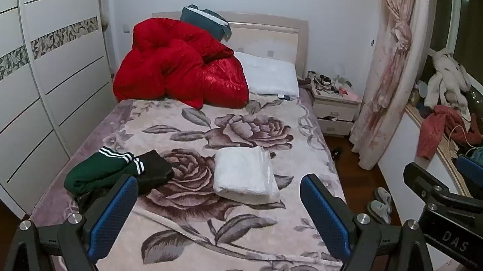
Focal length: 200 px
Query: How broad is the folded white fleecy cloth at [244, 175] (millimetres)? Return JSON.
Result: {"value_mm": 284}
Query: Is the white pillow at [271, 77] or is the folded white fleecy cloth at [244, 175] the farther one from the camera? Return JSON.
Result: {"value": "white pillow"}
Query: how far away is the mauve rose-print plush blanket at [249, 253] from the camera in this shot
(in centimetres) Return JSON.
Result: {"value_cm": 65.2}
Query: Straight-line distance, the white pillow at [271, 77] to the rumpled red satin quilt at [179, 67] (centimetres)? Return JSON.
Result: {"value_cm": 81.7}
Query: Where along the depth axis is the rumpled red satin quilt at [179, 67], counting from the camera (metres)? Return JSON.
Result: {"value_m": 1.478}
